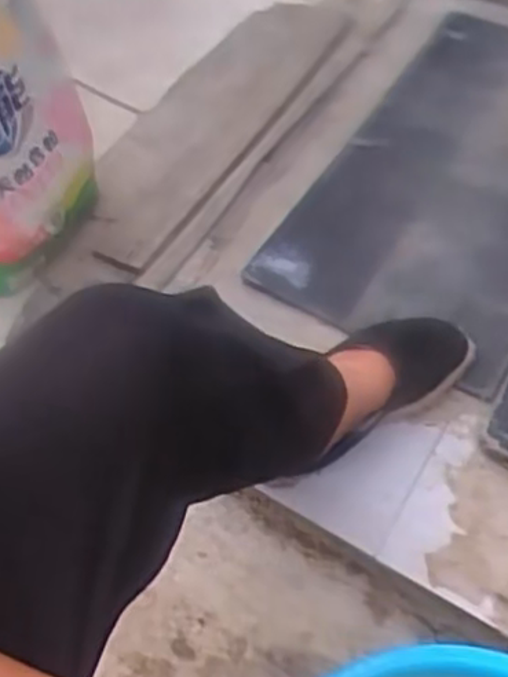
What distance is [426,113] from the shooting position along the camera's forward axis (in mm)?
1097

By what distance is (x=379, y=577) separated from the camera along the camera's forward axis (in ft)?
2.625

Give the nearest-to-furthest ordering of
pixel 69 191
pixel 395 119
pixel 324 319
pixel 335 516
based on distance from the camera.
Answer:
pixel 335 516 → pixel 324 319 → pixel 69 191 → pixel 395 119

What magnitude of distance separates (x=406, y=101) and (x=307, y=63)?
150mm

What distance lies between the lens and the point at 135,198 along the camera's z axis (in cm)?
104.1

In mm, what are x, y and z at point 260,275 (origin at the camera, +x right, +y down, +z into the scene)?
(7, -66, 902)

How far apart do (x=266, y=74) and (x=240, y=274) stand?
0.394 meters

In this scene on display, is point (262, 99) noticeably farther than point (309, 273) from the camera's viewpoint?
Yes

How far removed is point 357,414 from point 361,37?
61.2 centimetres

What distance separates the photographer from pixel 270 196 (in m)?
0.981

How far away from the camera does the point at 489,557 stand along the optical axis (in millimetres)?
744

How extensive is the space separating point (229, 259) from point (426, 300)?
0.213 m

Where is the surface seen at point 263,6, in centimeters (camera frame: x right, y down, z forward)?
(1.4, -49.1, 125.1)

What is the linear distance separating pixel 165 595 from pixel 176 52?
2.465 ft

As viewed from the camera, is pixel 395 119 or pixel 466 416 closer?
pixel 466 416

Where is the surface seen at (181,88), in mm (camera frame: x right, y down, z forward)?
(-103, -351, 1186)

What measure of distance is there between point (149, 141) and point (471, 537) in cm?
67.0

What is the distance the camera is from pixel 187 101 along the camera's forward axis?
1.181 meters

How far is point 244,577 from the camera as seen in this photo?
807 mm

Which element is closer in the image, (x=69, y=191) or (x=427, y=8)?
(x=69, y=191)

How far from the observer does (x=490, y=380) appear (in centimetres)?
83.5

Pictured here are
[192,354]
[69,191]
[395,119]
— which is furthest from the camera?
[395,119]

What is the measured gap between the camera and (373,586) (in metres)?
0.797
